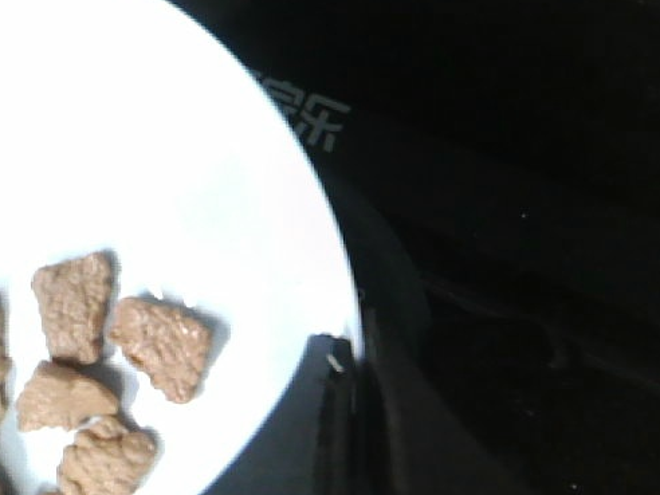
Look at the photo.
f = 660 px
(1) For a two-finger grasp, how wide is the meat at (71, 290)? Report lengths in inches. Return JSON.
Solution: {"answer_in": 0.6}
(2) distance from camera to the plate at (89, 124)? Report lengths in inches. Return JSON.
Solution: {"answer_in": 5.9}
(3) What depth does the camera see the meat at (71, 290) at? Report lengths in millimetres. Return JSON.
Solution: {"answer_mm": 157}
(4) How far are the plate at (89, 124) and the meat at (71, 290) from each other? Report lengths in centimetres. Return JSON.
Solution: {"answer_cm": 4.0}
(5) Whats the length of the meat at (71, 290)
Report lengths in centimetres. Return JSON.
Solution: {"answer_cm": 2.4}
